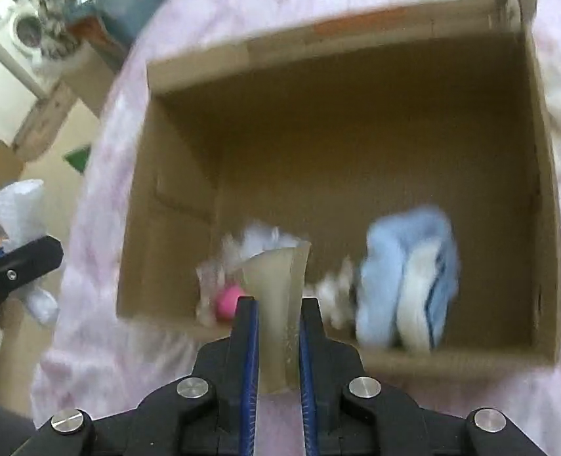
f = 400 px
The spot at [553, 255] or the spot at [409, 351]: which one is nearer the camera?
spot at [553, 255]
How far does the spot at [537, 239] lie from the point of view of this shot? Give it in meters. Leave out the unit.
0.212
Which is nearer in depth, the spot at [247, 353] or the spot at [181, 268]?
spot at [247, 353]
